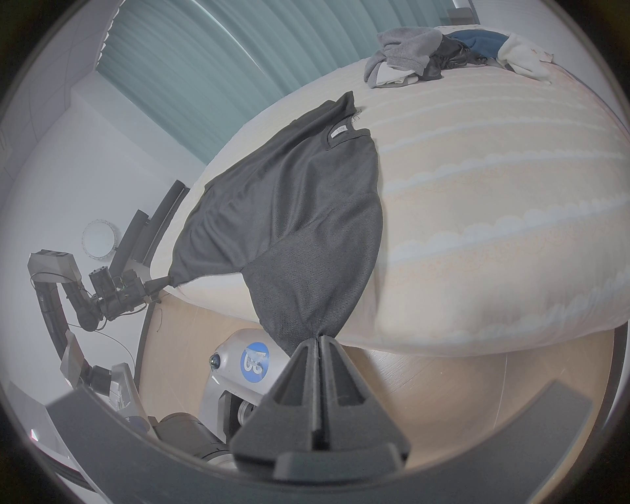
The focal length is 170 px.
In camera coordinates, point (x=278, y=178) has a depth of 10.1 inches.
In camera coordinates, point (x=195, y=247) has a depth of 13.3 inches.
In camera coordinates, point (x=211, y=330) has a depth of 35.0 inches.
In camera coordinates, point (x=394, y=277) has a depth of 4.9 inches.
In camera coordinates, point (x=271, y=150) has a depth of 14.6 inches.
